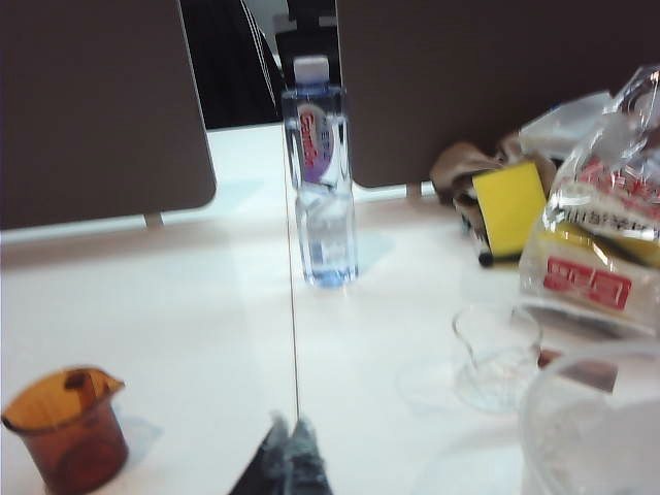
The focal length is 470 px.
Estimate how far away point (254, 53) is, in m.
2.590
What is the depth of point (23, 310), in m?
0.510
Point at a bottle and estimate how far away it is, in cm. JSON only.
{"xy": [312, 107], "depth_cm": 42.2}
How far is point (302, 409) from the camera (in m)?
0.343
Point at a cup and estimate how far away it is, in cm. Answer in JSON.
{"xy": [498, 337], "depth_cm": 40.1}
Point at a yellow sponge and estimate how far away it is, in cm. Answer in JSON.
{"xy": [509, 193], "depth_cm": 52.4}
